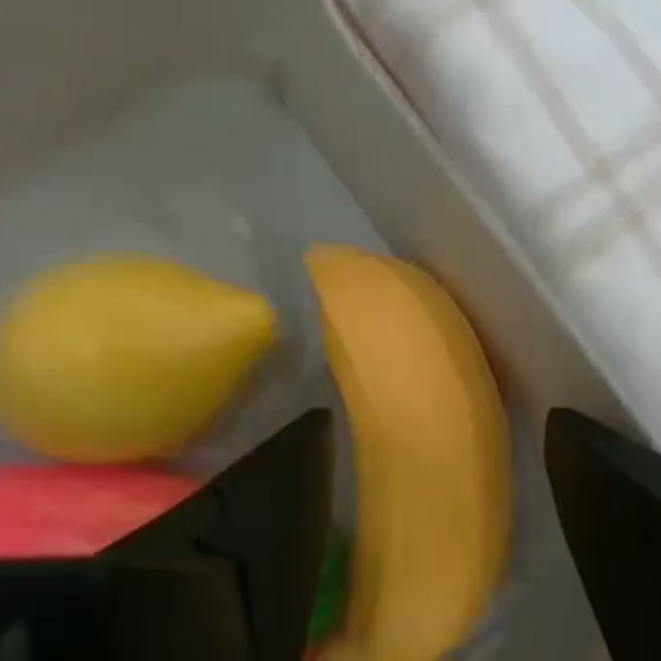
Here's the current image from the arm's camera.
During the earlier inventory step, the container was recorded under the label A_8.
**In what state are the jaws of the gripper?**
Open

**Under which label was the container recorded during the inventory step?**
A_8

**For this image, determine the depth of the lemon at pixel column 123, row 358. Report lengths in cm.**
10.8

**The lemon at pixel column 123, row 358: does the gripper go up or down in its camera picture to point straight at it?**
up

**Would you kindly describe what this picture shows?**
The picture shows a slightly blurred view of black gripper jaws over a pale container holding a yellow lemon, a banana and a partly hidden red object, with a checked white cloth beside it.

**Along the tool's pointing axis, how far past the tip is the banana at pixel column 415, row 432? Report lengths in cm.**
0.5

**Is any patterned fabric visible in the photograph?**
Yes, it is.

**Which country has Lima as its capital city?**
Lima is the capital city of Peru.

**Tell me whether the lemon at pixel column 123, row 358 is left or right of the end effector.**
left

